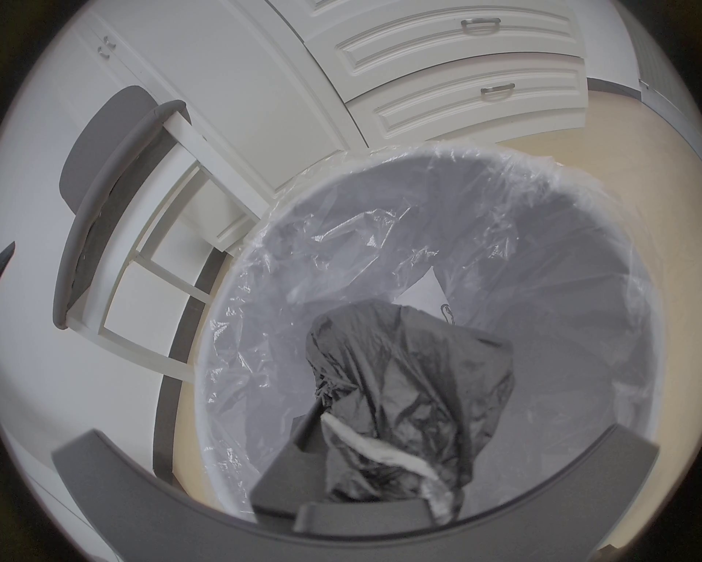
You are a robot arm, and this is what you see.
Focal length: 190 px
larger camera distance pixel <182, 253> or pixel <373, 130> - pixel <182, 253>
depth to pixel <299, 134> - 42.7 centimeters
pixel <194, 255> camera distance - 84.6 centimeters
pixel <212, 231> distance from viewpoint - 70.5 centimeters
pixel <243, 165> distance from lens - 48.6 centimeters
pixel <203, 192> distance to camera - 54.3 centimeters
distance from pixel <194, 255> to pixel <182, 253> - 6.5 centimeters
